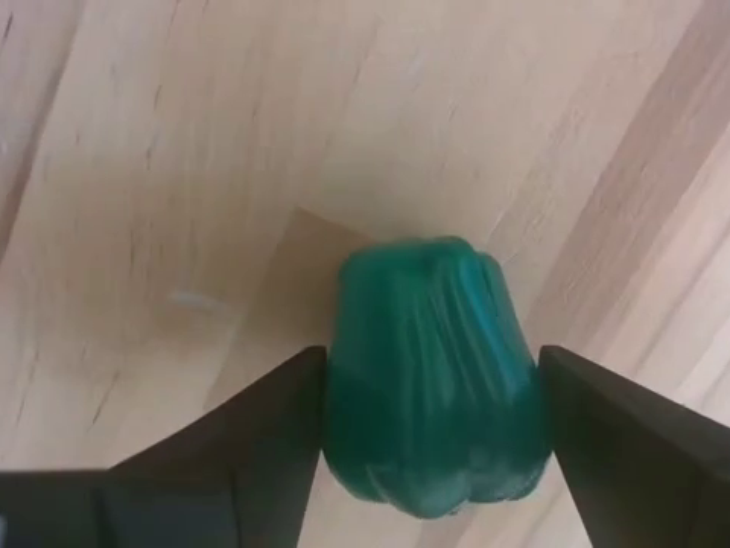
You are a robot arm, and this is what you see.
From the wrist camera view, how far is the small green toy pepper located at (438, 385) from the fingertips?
about 0.021 meters

